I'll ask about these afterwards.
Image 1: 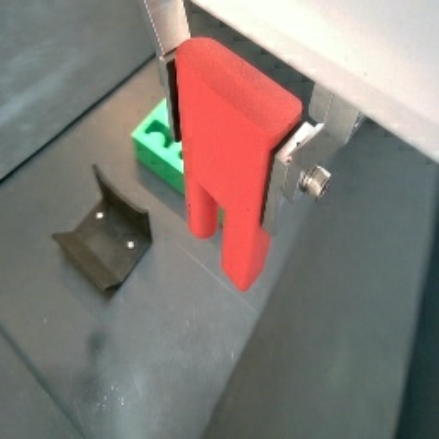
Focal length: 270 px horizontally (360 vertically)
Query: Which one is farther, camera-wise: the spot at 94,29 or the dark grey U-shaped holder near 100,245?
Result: spot at 94,29
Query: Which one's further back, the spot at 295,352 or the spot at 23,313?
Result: spot at 23,313
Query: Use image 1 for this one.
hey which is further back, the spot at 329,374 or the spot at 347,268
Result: spot at 347,268
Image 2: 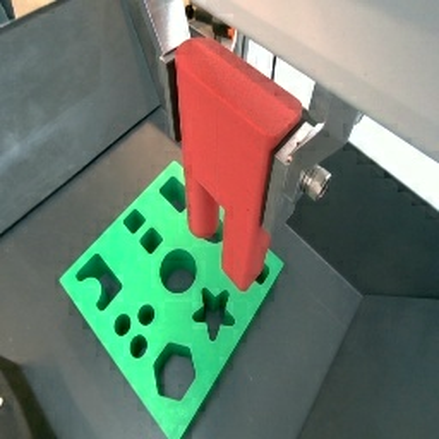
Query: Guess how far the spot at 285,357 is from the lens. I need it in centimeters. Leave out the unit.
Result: 39.1
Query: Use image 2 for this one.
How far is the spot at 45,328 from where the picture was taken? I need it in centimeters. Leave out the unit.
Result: 39.2
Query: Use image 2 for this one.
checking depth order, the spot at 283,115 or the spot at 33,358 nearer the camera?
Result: spot at 283,115
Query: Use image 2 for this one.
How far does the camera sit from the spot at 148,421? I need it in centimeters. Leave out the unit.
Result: 35.0
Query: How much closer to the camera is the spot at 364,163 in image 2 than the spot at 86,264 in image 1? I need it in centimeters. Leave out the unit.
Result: 6.3
